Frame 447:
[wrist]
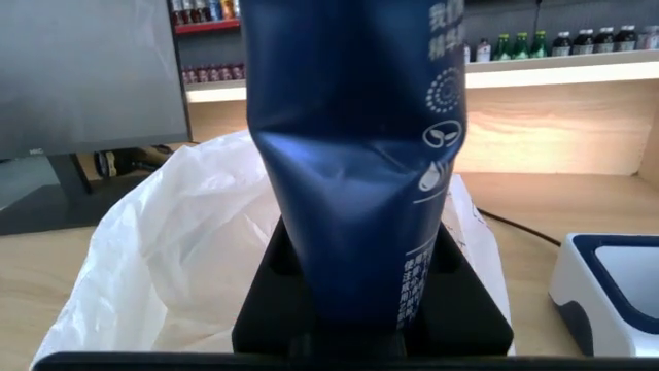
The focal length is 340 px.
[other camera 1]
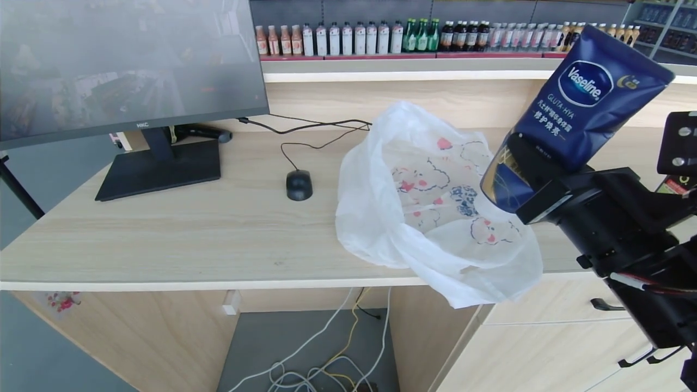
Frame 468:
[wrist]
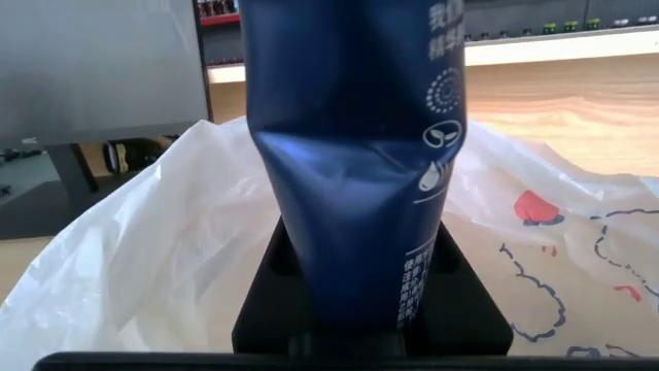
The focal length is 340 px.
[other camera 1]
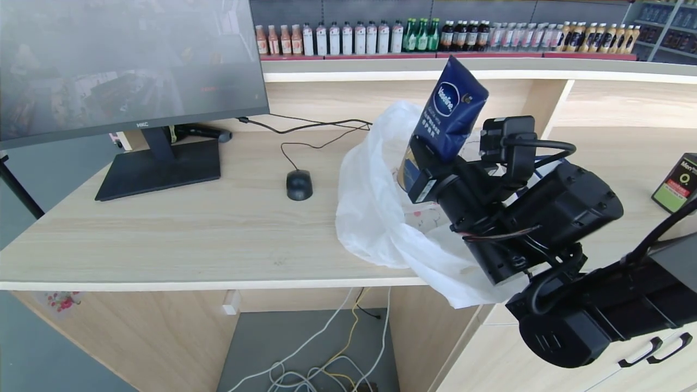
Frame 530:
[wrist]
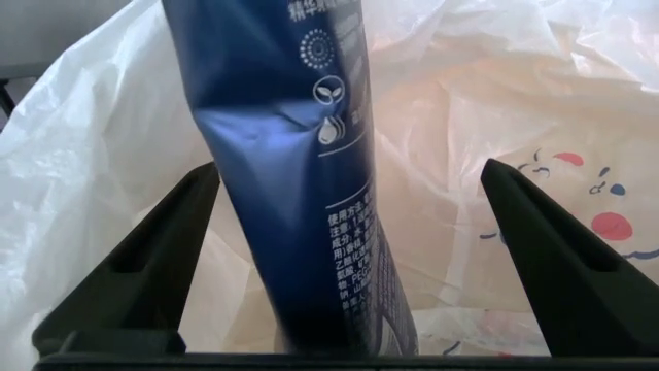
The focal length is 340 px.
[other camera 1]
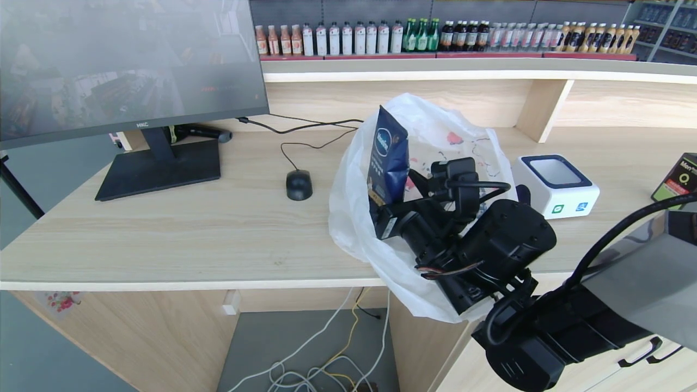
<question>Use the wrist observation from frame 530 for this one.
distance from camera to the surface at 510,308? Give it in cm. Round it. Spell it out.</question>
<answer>eighteen centimetres</answer>
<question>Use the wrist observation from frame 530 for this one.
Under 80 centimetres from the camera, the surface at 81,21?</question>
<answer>yes</answer>
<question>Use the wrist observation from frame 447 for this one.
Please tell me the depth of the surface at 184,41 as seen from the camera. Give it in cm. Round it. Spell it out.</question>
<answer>one hundred ninety centimetres</answer>
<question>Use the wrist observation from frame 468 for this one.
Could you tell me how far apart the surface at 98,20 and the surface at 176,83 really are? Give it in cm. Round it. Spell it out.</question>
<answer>thirteen centimetres</answer>
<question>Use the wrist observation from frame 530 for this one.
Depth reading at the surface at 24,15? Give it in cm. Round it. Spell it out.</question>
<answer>forty-five centimetres</answer>
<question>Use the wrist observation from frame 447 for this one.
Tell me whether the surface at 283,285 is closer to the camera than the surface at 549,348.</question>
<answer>yes</answer>
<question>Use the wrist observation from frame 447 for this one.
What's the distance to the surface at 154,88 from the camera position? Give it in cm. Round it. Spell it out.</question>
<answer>fifty-two centimetres</answer>
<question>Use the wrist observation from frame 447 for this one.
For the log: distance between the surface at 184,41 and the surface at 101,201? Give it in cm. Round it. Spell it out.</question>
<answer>one hundred sixty centimetres</answer>
